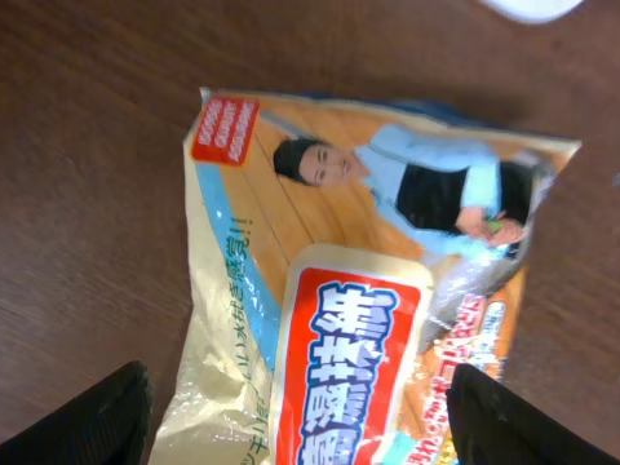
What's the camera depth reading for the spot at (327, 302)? 12 cm
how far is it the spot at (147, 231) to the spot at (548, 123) 17 cm
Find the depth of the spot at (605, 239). 18 cm
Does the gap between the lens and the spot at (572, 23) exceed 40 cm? No
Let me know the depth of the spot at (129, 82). 17 cm
